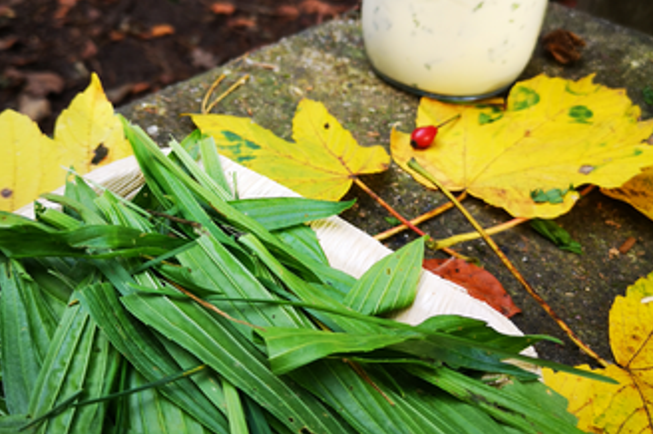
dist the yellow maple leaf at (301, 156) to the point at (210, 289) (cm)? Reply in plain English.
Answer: The yellow maple leaf at (301, 156) and the point at (210, 289) are 13.2 cm apart.
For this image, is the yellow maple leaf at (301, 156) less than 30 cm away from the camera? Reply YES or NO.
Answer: NO
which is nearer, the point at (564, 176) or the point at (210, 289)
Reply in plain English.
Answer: Depth-wise, of the point at (564, 176) and the point at (210, 289), the nearer is the point at (210, 289).
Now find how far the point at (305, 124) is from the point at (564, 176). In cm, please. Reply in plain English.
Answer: The actual distance between the point at (564, 176) and the point at (305, 124) is close to 12.6 cm.
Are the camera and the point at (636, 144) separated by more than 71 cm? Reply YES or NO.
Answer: NO
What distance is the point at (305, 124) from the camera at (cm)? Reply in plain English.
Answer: The camera's distance to the point at (305, 124) comes out to 49.4 cm.
